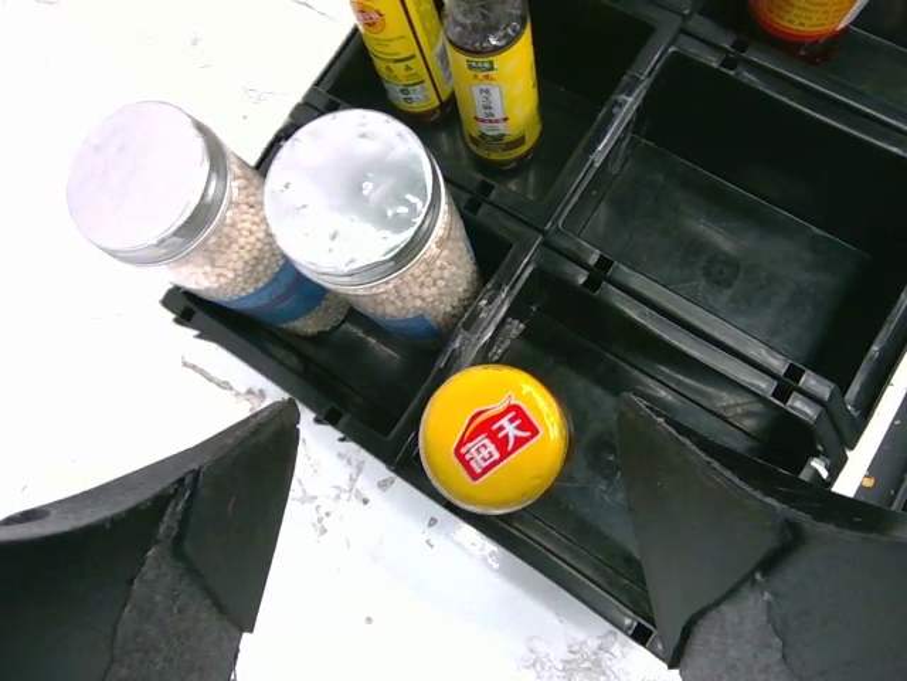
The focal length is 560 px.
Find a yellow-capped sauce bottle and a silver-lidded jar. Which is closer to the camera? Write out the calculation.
Yellow-capped sauce bottle: at (489, 31), depth ≈ 22.5 cm
Silver-lidded jar: at (162, 197), depth ≈ 18.8 cm
Depths: 18.8 < 22.5
Answer: silver-lidded jar
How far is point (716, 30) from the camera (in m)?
0.253
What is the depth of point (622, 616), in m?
0.219
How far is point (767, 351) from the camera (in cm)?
22.8
